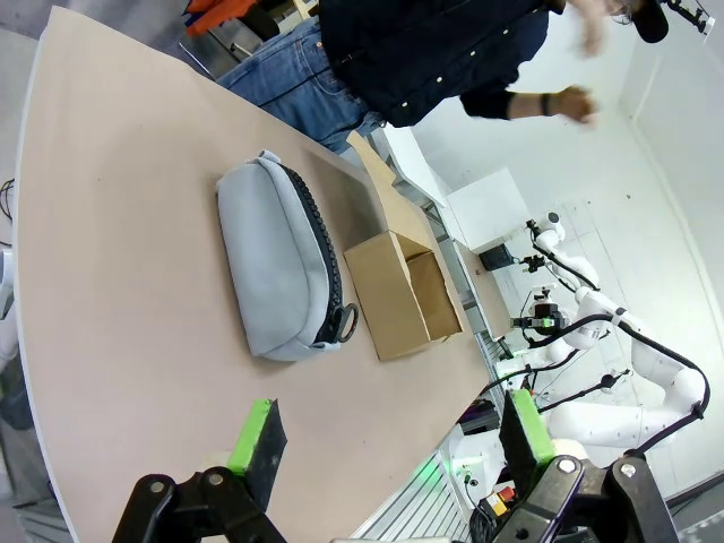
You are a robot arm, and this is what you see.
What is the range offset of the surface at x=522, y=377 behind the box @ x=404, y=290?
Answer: Approx. 150.7 cm.
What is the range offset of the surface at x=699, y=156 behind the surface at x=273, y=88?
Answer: Approx. 141.1 cm.
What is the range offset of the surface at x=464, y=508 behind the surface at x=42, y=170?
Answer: Approx. 72.4 cm.
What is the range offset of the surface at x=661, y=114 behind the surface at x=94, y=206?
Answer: Approx. 213.3 cm.
